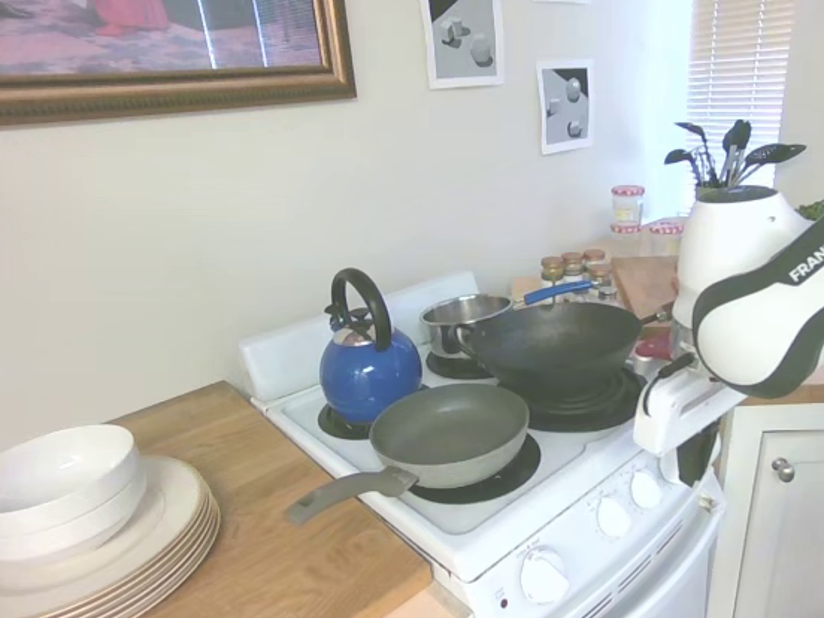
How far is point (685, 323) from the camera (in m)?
0.577
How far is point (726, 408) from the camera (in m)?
0.642
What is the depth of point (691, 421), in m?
0.605
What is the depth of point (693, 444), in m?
0.649
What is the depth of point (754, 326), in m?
0.424
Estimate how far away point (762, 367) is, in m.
0.430
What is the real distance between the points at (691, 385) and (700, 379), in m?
0.014
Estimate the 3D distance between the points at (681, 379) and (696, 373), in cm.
2.0
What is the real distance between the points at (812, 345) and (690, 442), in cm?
27.1
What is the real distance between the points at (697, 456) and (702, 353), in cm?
23.9
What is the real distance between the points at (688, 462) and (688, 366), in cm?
14.6
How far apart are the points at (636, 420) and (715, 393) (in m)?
0.095
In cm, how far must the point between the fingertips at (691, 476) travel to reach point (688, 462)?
3.6
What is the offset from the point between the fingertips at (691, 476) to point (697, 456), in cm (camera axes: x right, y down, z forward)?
-0.7, -3.3, -3.7
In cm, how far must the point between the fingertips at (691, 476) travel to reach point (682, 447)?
5.5
